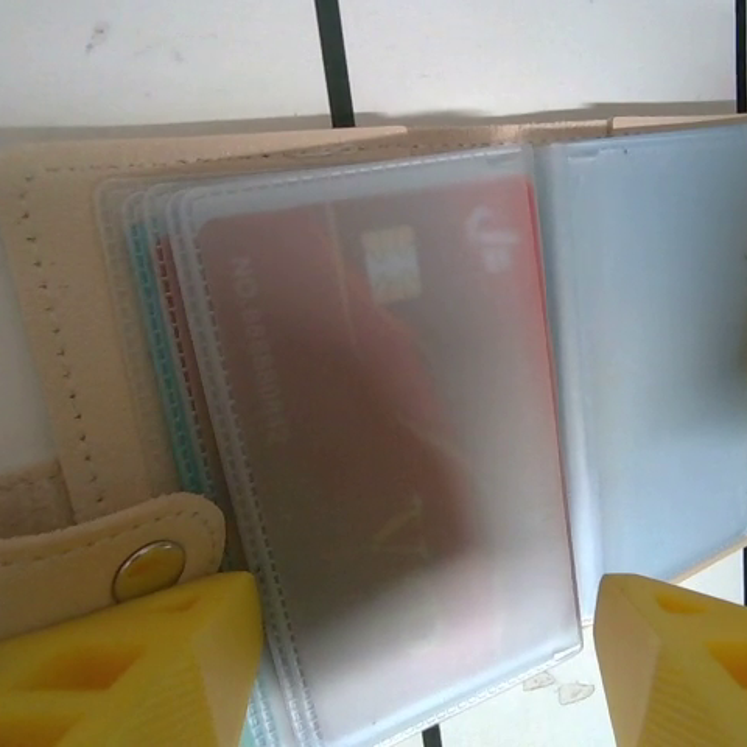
Operator: In a selfie-style mirrored version of this photo, is the cover near x=56, y=312 on the left side? Answer in JSON.
Robot: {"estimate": "no"}
Operator: Looking at a transparency of this image from its reverse side, is the cover near x=56, y=312 to the left or right? Answer in JSON.
Robot: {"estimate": "right"}
